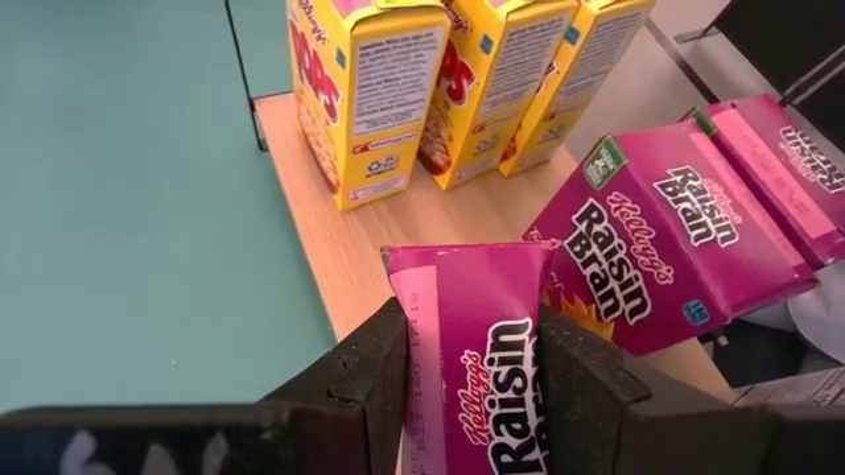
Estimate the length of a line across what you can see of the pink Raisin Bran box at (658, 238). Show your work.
True size ≈ 6.8 cm
Edge pixels: (615, 135), (699, 333)
Apparent size = √((699 - 615)² + (333 - 135)²) = 215 px
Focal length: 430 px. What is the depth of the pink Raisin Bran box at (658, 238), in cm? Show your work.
Distance from the camera = focal length × true size / apparent size = 430 × 6.8 / 215 = 13.6 cm
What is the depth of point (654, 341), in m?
0.143
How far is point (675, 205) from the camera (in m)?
0.133
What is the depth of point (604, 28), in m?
0.194
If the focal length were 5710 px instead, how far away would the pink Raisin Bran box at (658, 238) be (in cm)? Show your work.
Distance from the camera = focal length × true size / apparent size = 5710 × 6.8 / 215 = 180.6 cm
